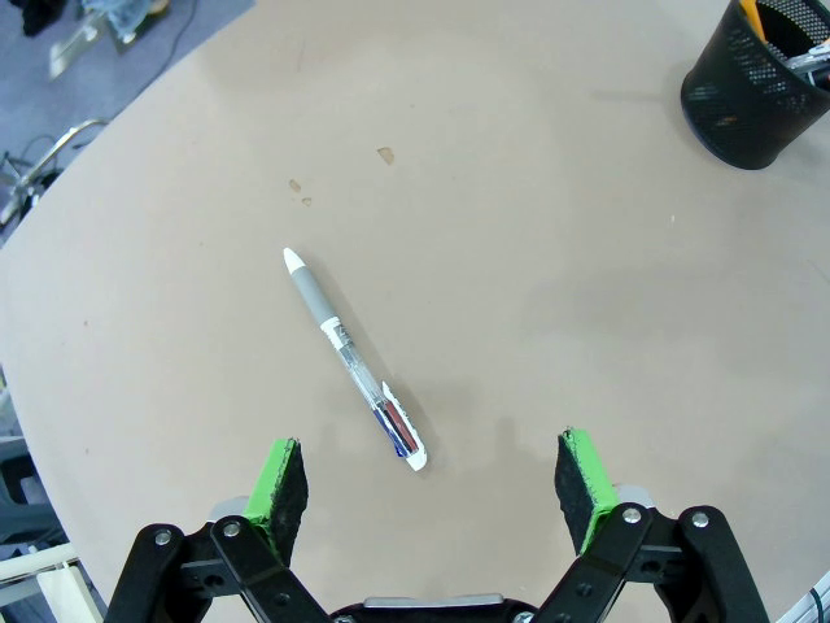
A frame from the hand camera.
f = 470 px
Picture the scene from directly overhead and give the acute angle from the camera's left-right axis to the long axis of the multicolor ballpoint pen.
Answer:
Approx. 57°.
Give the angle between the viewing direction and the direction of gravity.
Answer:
Approx. 11°.
